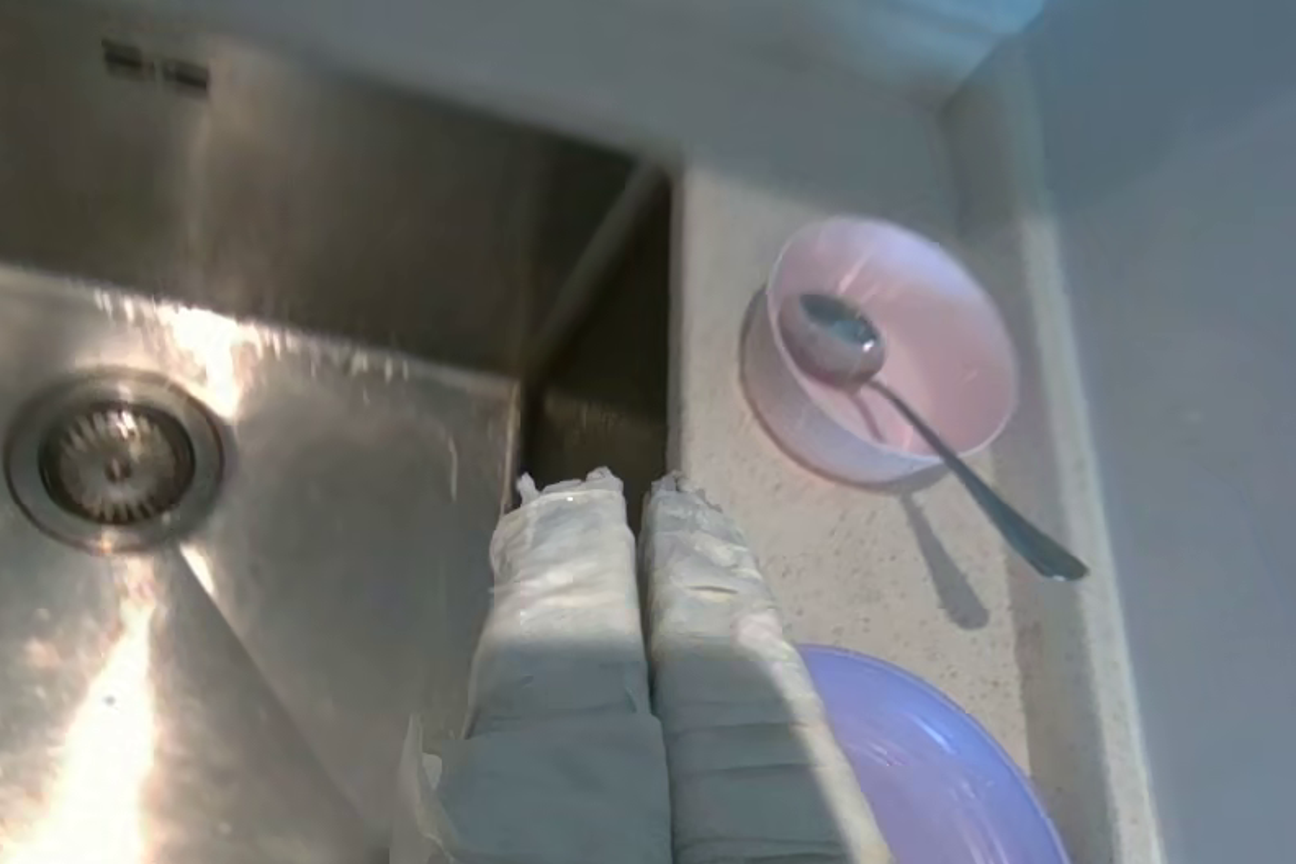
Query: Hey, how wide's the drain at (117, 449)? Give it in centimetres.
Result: 12.2 centimeters
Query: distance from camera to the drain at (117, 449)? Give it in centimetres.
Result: 64.4 centimeters
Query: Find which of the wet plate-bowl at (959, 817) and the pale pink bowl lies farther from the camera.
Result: the pale pink bowl
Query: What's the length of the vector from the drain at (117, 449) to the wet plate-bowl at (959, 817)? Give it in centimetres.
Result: 50.9 centimeters
